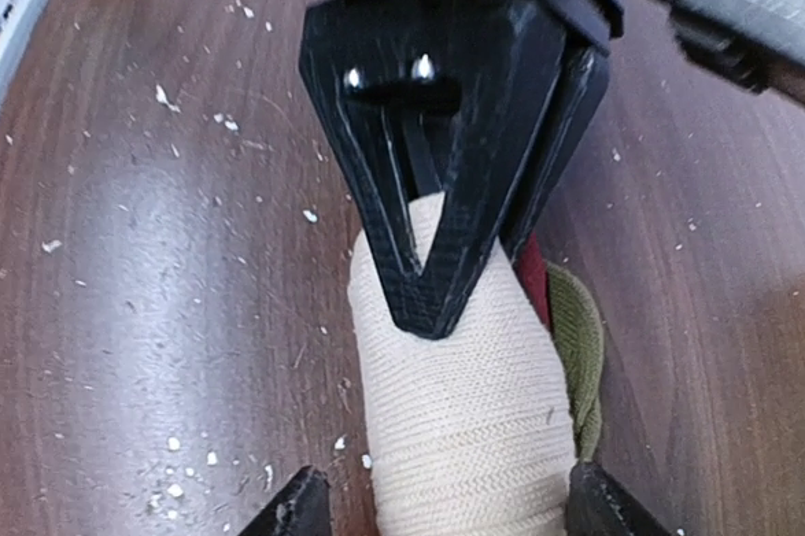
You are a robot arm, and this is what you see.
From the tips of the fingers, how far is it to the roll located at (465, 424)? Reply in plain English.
From the fingertips, the distance to the roll located at (465, 424) comes to 1.6 cm.
